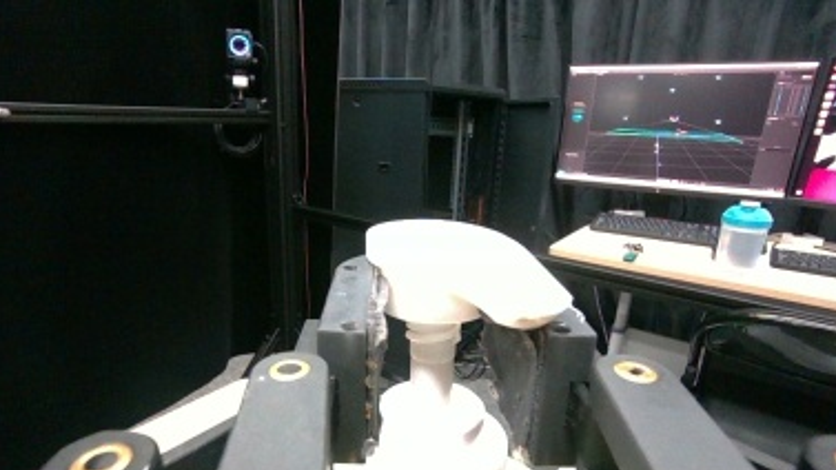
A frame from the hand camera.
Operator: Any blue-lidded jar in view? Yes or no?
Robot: Yes.
